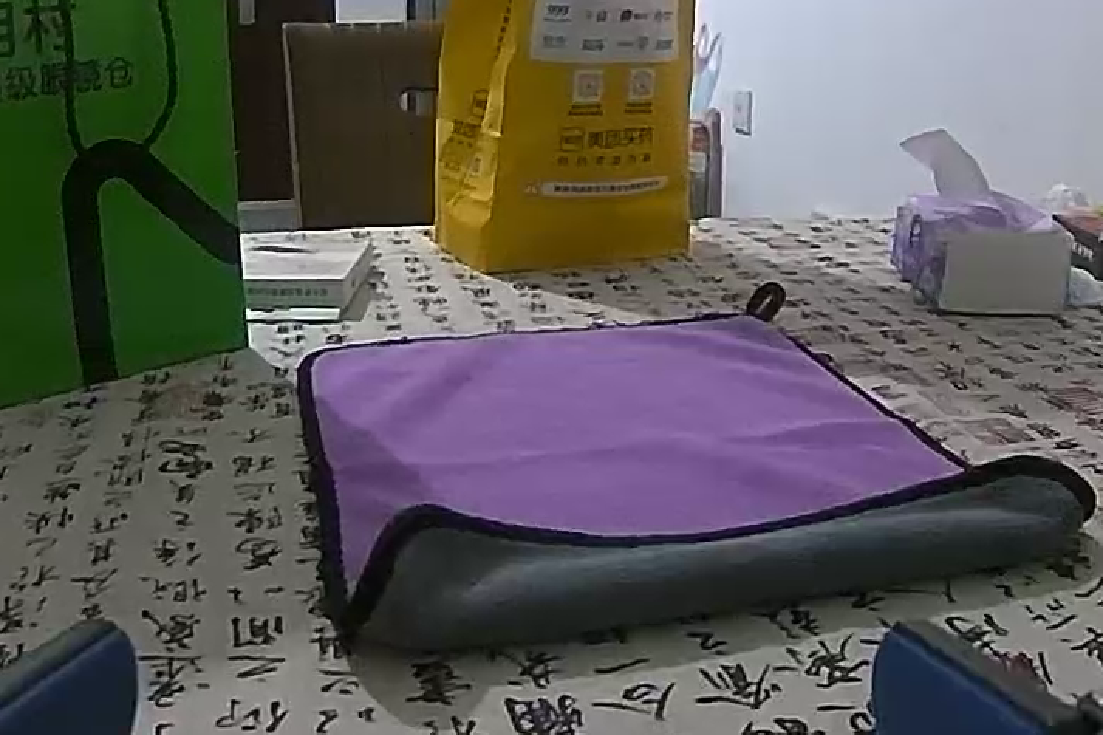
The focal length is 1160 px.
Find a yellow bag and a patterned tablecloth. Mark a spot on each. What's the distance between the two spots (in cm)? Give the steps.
Yellow bag: at (570, 58), depth ≈ 80.6 cm
Patterned tablecloth: at (51, 539), depth ≈ 43.7 cm
Gap in the image plane ≈ 36.4 cm
Depth gap = 80.6 − 43.7 = 36.9 cm
Straight-line distance = √(gap in the image plane² + depth gap²) = √(36.4² + 36.9²) = 51.8 cm
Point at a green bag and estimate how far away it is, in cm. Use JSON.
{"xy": [82, 135], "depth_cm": 58.2}
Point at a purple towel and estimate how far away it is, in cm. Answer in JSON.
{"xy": [608, 437], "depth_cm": 53.8}
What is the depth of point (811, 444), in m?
0.529
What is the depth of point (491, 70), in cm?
86.5
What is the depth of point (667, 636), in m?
0.379
